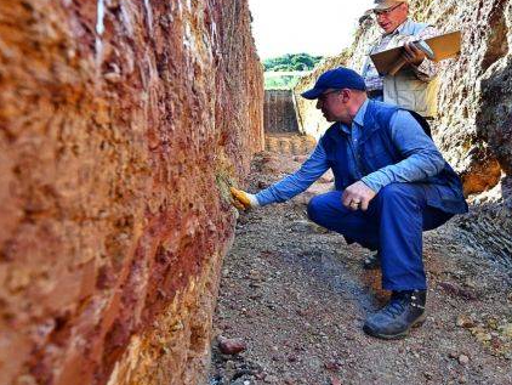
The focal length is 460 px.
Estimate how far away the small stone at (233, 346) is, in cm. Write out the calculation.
Edge pixels: (217, 344), (246, 347)
Physical size ≈ 9.9 cm
Size in pixels = sqrt((246 - 217)^2 + (347 - 344)^2) = 29 px
Depth = focal length * physical size / size in pixels = 460 * 9.9 / 29 = 157.0 cm
